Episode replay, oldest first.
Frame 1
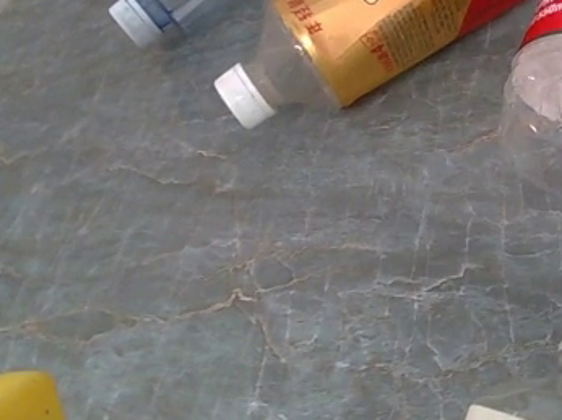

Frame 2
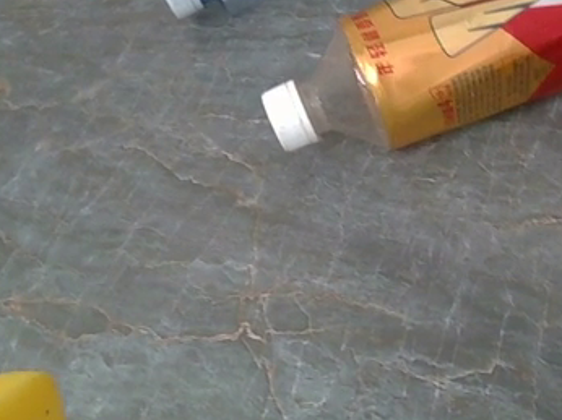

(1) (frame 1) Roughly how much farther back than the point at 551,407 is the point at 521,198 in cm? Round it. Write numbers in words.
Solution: Nine centimetres.
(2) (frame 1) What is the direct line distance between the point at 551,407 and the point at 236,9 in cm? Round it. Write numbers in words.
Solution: Thirty-five centimetres.
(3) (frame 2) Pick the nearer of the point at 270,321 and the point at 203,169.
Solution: The point at 270,321.
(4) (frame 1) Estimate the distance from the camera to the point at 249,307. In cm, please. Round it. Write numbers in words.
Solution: Twenty-nine centimetres.
